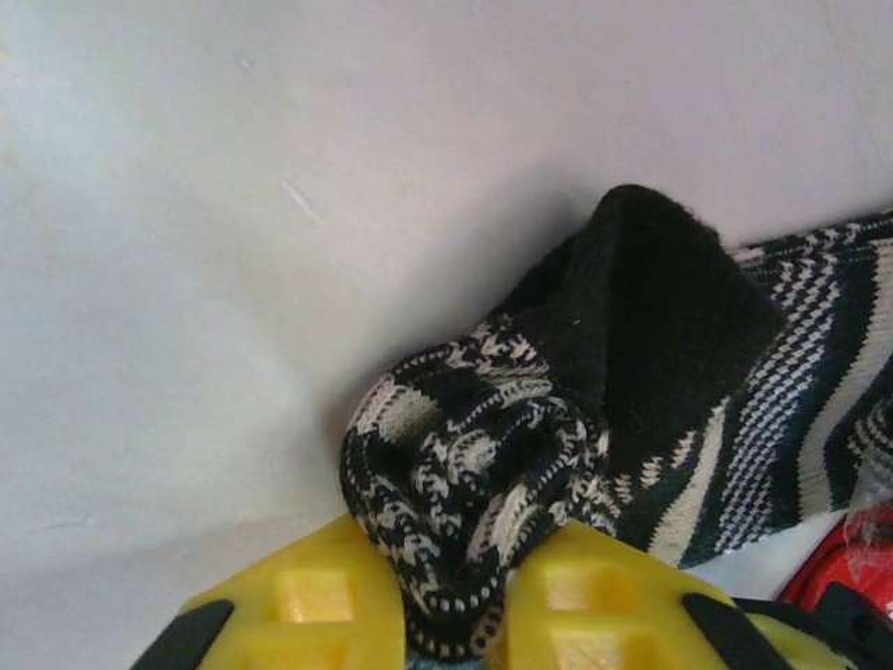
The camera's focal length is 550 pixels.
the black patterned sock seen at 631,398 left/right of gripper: Right
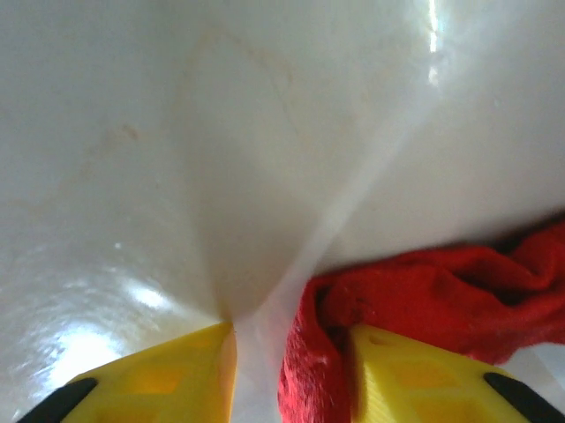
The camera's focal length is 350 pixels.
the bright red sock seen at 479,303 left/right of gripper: Right
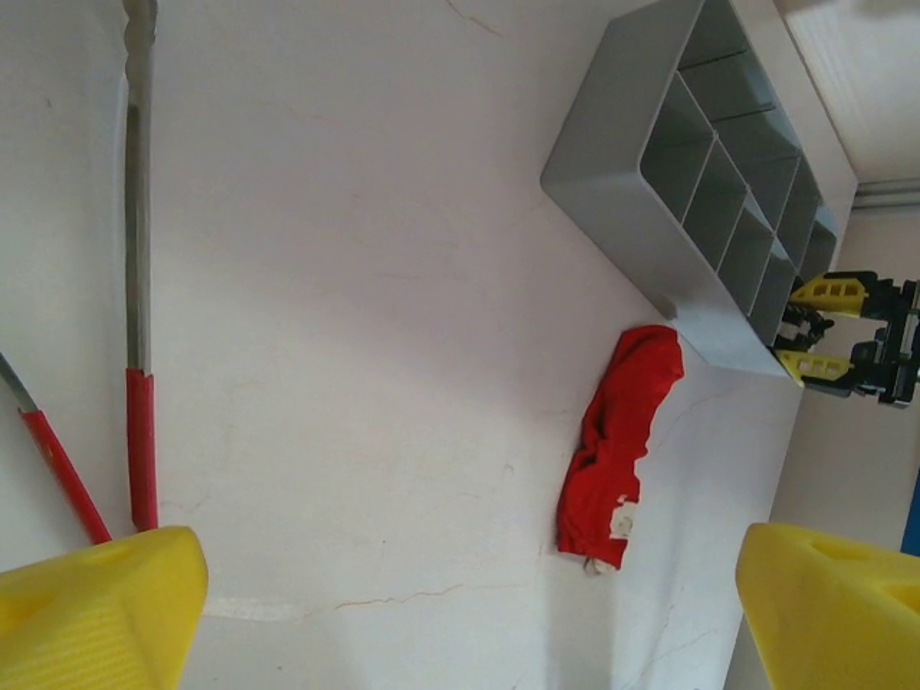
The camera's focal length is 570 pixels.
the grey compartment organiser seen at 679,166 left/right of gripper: Right
